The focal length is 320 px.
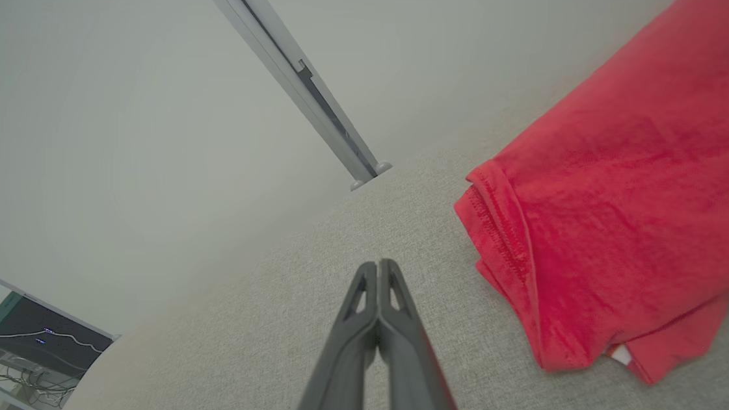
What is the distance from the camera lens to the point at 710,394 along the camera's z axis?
0.116 m

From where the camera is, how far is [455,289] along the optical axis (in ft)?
0.729

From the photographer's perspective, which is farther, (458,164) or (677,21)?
(458,164)

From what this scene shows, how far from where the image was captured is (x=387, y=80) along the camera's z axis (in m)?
0.651

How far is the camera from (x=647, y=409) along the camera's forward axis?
12.4 centimetres

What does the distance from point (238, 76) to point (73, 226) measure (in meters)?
0.584

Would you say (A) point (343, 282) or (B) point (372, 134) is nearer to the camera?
(A) point (343, 282)

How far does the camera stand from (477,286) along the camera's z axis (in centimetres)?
21.5

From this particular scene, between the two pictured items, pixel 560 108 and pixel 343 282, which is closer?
pixel 560 108

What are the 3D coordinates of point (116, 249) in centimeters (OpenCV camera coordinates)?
(-64.6, 11.5, 83.3)

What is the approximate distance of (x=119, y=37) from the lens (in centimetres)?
60.1

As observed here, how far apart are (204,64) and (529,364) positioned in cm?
69.5

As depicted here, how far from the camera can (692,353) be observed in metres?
0.120

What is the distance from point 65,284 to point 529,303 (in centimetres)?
119.3

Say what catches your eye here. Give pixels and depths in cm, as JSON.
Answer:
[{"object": "small white tag", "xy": [622, 355], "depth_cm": 13.8}]

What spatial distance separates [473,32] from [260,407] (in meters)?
0.662

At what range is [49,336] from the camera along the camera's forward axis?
123.6cm

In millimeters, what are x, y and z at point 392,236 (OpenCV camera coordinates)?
(27, 30, 309)
